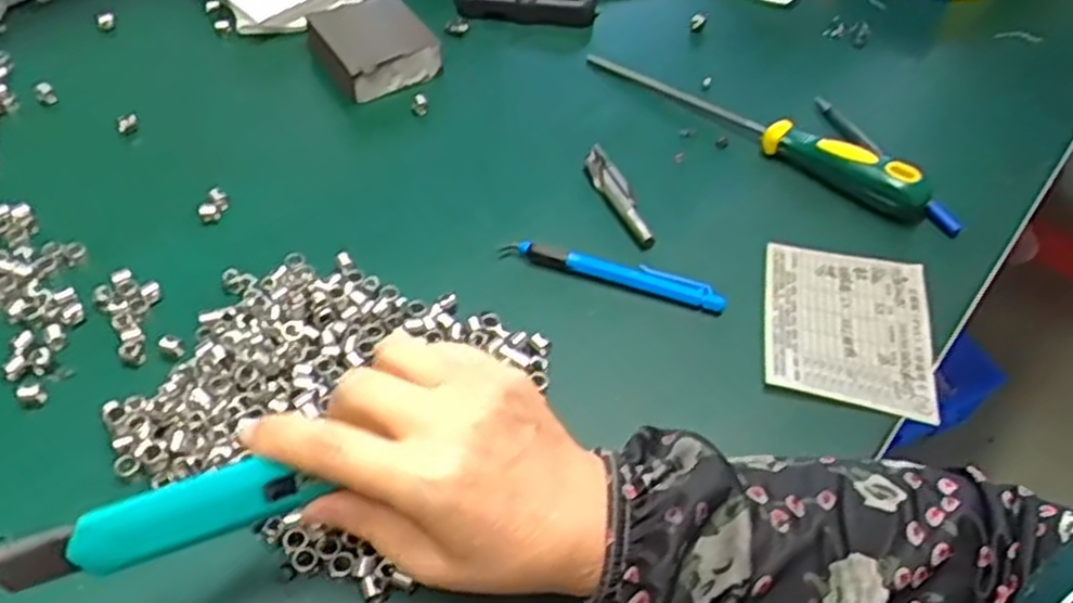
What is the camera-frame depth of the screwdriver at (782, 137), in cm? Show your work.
Opposite edges: (589, 54), (921, 219)
Actual size across the line of sight ≈ 24.3 cm
Apparent size = sqrt((921 - 589)^2 + (219 - 54)^2) = 371 px
Focal length ≈ 840 px
Distance from the camera = focal length * actual size / apparent size = 840 * 24.3 / 371 = 55.0 cm
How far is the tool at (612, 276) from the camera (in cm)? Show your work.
Opposite edges: (509, 244), (726, 304)
Actual size across the line of sight ≈ 12.4 cm
Apparent size = sqrt((726 - 509)^2 + (304 - 244)^2) = 225 px
Distance from the camera = focal length * actual size / apparent size = 840 * 12.4 / 225 = 46.3 cm
